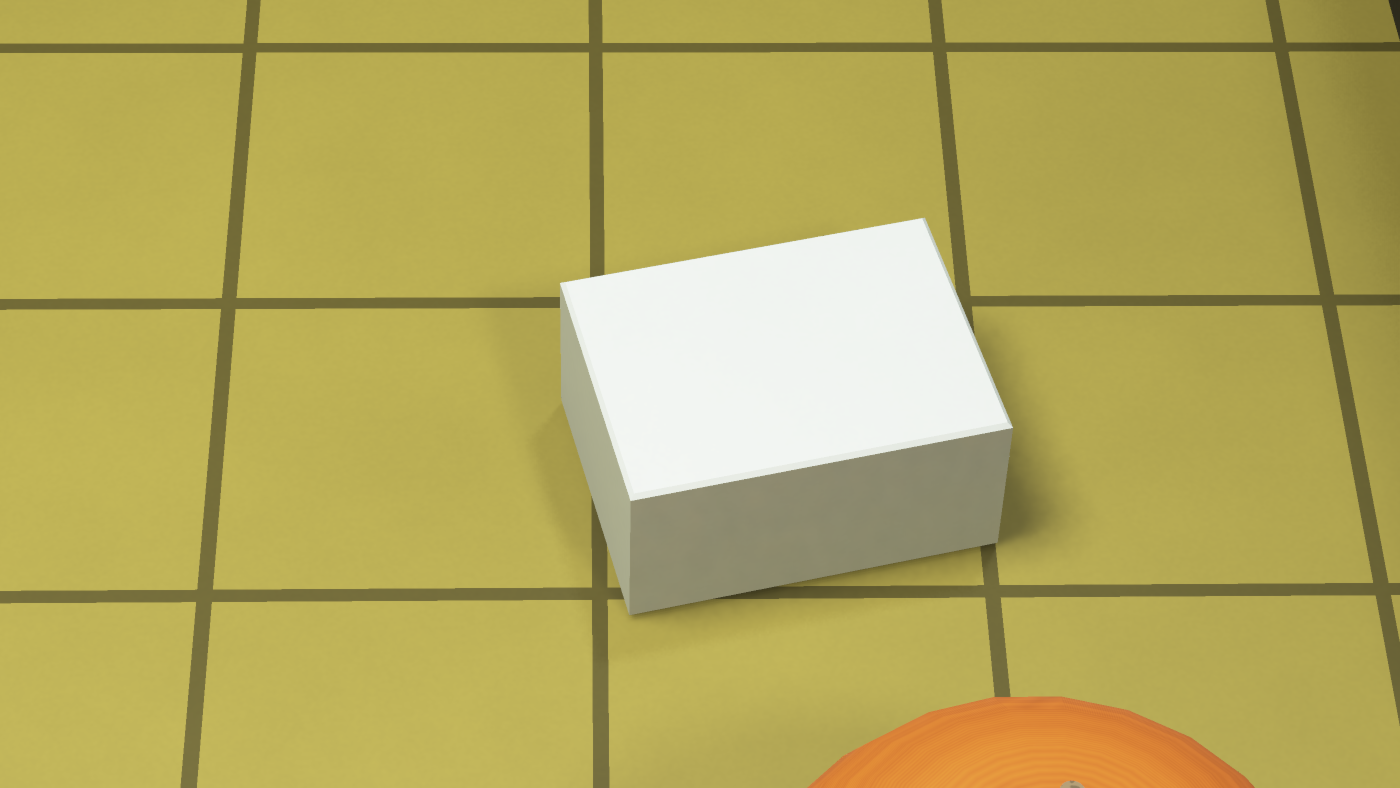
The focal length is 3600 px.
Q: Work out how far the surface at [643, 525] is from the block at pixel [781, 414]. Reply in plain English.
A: 2.2 centimetres or so.
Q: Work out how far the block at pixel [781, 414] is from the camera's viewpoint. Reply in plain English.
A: Close to 43.3 centimetres.
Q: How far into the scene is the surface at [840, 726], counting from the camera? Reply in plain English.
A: That's 43.2 centimetres.
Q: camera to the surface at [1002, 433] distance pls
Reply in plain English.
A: Somewhere near 43.3 centimetres.
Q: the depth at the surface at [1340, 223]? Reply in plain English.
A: The camera is 48.8 centimetres from the surface at [1340, 223].
